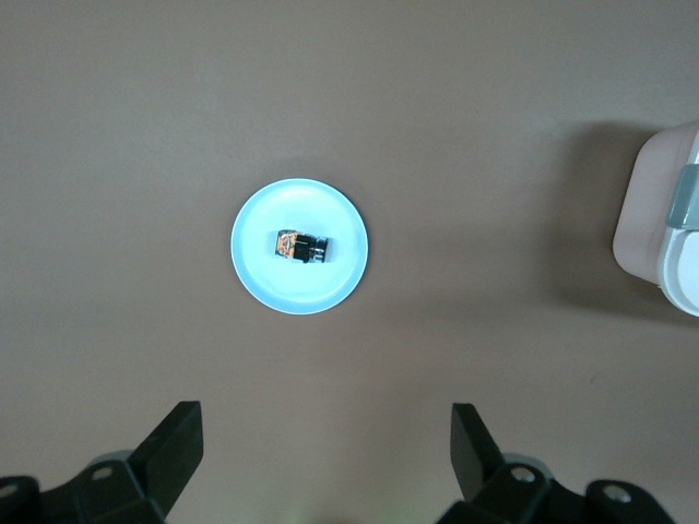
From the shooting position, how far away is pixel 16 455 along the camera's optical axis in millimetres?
661

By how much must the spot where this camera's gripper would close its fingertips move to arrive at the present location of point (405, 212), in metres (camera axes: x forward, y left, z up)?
(0.417, -0.083, 0.137)

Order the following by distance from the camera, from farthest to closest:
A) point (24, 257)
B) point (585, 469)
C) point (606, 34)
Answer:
point (585, 469), point (24, 257), point (606, 34)

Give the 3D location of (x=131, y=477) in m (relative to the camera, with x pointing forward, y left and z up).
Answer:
(0.105, 0.055, -0.053)

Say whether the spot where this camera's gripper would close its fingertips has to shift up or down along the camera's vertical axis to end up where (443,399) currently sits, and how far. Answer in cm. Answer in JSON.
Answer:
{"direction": "down", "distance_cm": 13.5}

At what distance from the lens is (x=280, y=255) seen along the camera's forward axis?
0.588 m

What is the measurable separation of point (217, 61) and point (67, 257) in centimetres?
34.9

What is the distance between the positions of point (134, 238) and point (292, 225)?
226mm

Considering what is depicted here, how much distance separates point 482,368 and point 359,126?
38.6 centimetres

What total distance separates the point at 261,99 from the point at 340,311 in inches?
12.10

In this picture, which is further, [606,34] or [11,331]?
[11,331]

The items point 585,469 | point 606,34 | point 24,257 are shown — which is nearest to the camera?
point 606,34

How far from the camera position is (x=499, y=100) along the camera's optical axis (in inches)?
21.74

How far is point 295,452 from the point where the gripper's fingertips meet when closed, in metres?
0.542

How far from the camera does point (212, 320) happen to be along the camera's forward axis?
0.615 m

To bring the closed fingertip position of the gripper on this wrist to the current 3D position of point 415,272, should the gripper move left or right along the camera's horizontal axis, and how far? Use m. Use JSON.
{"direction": "right", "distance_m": 0.098}

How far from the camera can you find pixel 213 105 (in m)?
0.560

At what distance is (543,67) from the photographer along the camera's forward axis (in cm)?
54.4

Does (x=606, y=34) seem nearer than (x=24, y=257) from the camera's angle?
Yes

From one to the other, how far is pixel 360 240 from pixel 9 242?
0.503 metres

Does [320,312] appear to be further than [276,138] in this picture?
Yes

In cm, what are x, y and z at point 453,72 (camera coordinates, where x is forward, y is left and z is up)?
(54.7, -13.1, 25.2)

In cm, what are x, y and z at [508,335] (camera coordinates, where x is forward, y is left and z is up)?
(61.0, -22.4, -10.0)

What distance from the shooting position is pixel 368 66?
54.8 cm

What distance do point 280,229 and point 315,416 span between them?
286 mm

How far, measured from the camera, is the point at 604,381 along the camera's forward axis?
0.620 m

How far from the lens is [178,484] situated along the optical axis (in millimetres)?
133
